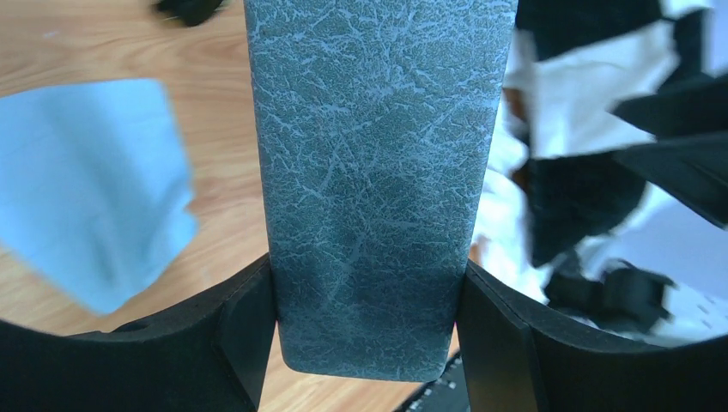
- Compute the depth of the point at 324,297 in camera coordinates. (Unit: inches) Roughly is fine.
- Depth: 5in.
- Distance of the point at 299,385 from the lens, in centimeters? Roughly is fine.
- Depth: 32cm.
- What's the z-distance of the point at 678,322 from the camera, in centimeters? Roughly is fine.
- The camera is 45cm from the point at 678,322.
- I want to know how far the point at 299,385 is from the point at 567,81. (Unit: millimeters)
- I'd say 468mm.
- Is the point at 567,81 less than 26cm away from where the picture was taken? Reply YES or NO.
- NO.
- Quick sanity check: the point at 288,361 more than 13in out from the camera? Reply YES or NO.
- NO.
